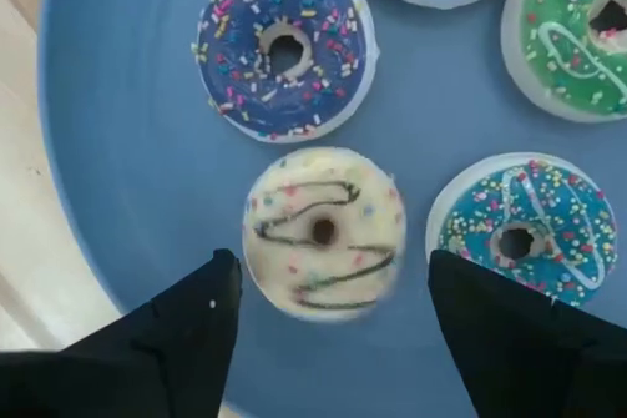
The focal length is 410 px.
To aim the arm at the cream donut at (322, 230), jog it 0.3 centimetres to the left and 0.7 centimetres up.
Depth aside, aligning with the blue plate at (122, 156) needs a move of 6.2 centimetres to the left and 2.5 centimetres up.
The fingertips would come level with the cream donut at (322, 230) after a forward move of 0.8 centimetres.
